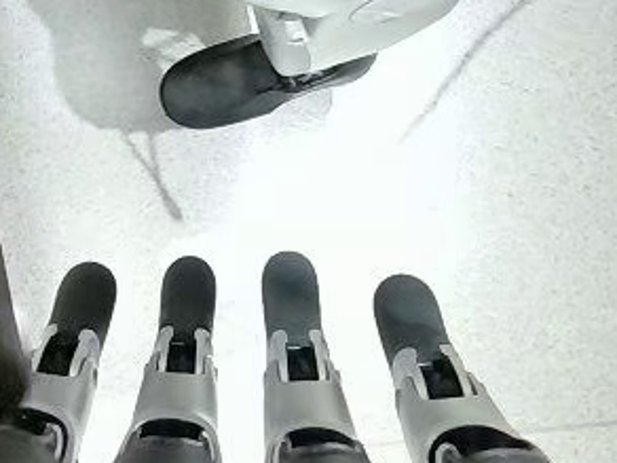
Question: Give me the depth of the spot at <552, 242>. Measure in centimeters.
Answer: 56.0 cm.

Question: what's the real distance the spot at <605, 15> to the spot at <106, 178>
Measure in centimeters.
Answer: 40.7 cm

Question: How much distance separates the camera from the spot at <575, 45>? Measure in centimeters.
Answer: 55.1 cm or so.

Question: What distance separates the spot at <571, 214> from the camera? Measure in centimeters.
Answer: The spot at <571, 214> sits about 56.1 cm away.

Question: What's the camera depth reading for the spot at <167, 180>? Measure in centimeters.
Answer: 51.9 cm, roughly.

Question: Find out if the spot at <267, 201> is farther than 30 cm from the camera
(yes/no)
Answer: Yes.

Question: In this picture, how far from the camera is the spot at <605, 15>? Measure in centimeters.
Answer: Around 55.2 cm.

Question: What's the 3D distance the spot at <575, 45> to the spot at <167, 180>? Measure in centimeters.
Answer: That's roughly 33.3 cm.

